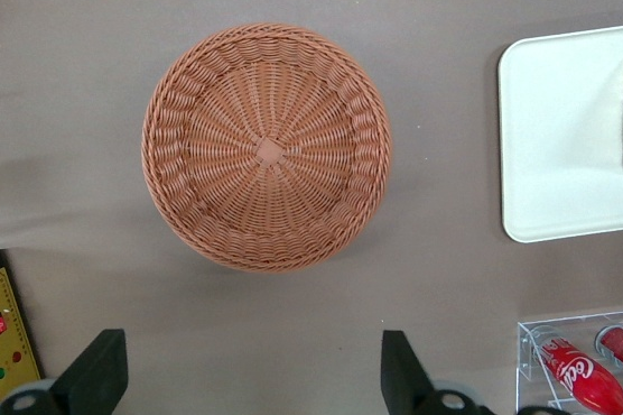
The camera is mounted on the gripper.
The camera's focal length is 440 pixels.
If you guide a person facing the camera toward the tray at (569,185) by clock directions, with 12 straight ahead, is it closer to 9 o'clock or 3 o'clock?
Options: 3 o'clock | 9 o'clock
Answer: 9 o'clock
Would you need to subtract from the tray at (569,185)'s x-coordinate to reach the centre's x?
Options: no | yes
Answer: yes
